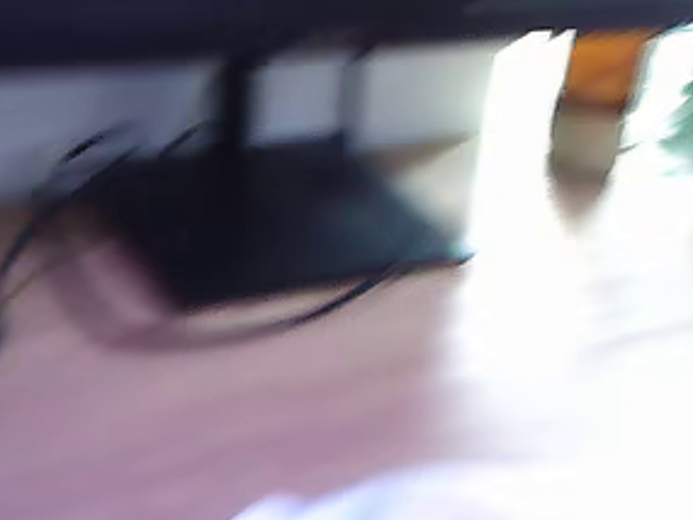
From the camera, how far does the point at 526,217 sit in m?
0.642

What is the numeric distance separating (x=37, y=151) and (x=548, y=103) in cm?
32.8

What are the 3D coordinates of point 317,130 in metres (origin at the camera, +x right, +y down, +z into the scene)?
(-0.019, -0.083, 0.716)

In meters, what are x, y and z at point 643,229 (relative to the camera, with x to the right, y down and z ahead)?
(0.172, -0.017, 0.640)

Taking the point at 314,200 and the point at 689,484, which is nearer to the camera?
the point at 689,484

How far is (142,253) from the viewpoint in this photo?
1.794 ft

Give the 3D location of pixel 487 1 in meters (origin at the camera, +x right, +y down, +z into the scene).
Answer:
(0.074, -0.136, 0.593)

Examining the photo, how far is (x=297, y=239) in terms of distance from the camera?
0.570 m

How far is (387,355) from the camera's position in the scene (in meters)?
0.492

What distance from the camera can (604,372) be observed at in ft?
1.627

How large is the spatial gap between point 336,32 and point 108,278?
0.165 meters

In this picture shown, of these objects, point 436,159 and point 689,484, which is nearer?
point 689,484

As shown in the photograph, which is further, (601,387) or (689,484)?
(601,387)

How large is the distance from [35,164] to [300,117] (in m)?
0.173

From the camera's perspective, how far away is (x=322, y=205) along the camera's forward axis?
2.000 ft

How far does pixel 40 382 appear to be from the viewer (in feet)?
1.470

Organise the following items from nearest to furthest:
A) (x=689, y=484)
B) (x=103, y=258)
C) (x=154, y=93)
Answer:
(x=689, y=484), (x=103, y=258), (x=154, y=93)

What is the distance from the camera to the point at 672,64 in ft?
2.558

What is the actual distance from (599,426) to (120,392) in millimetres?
200

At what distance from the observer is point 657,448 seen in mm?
446

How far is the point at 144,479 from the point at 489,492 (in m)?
0.127

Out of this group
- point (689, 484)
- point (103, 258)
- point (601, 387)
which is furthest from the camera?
point (103, 258)

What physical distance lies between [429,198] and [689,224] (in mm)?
155
